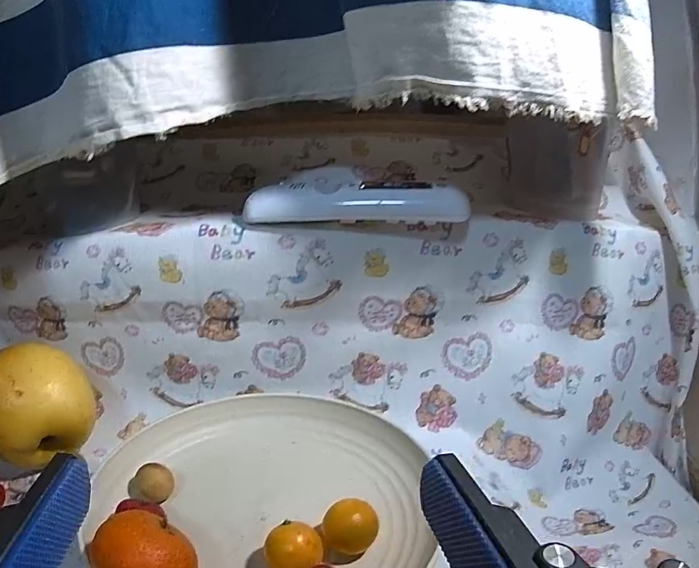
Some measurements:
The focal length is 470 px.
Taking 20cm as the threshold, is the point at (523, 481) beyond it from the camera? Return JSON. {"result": true}
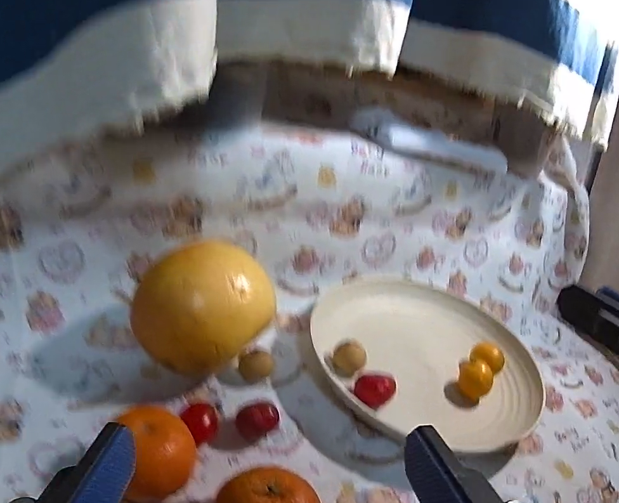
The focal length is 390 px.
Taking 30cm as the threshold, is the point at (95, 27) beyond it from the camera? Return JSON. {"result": false}
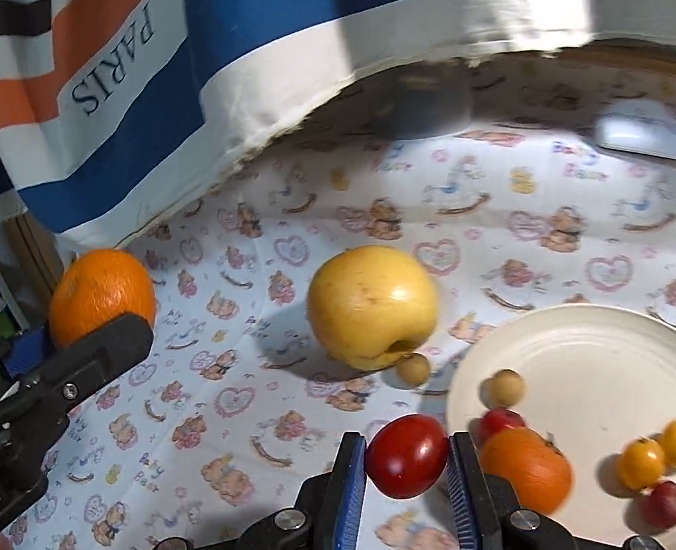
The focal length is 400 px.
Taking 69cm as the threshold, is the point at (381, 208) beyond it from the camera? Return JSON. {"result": false}
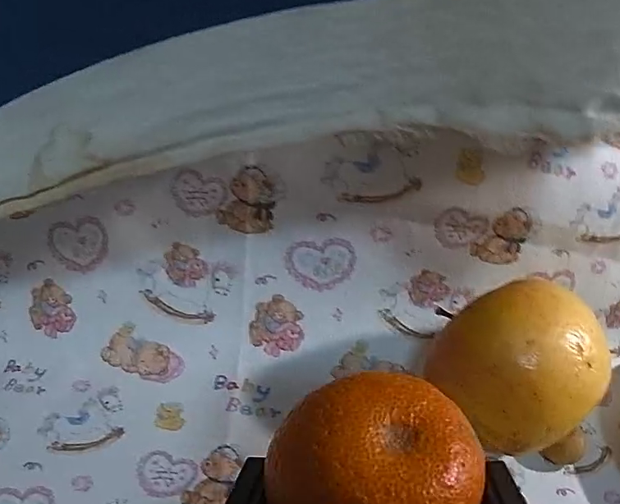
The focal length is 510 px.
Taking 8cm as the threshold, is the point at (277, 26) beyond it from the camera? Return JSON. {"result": true}
